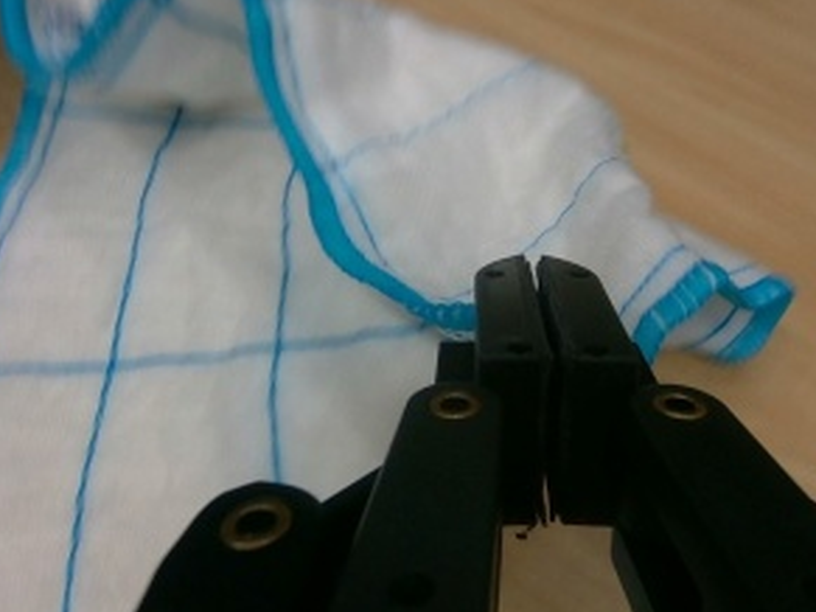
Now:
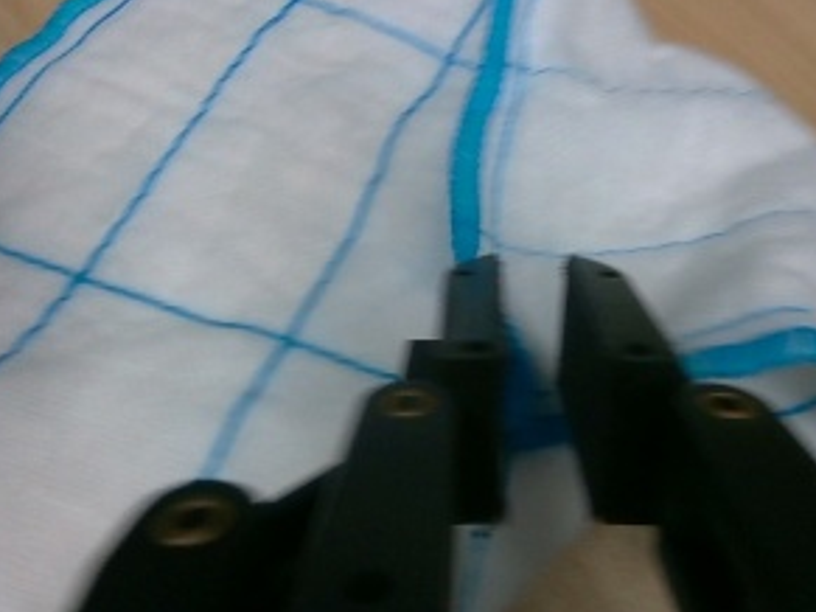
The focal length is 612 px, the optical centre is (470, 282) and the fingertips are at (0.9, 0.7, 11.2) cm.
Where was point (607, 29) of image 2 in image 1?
[368, 75]
